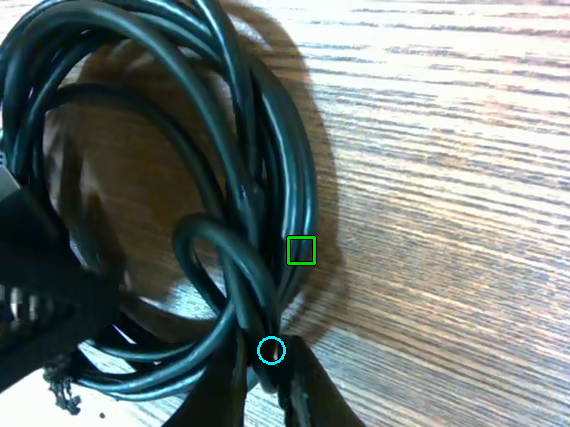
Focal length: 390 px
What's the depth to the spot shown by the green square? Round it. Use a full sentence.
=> The depth at the spot shown by the green square is 10 centimeters.
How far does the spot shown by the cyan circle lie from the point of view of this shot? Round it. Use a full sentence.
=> The spot shown by the cyan circle sits 10 centimeters from the camera.
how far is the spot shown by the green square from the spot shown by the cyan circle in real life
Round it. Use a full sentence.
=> A straight line from the spot shown by the cyan circle to the spot shown by the green square would be 3 centimeters long.
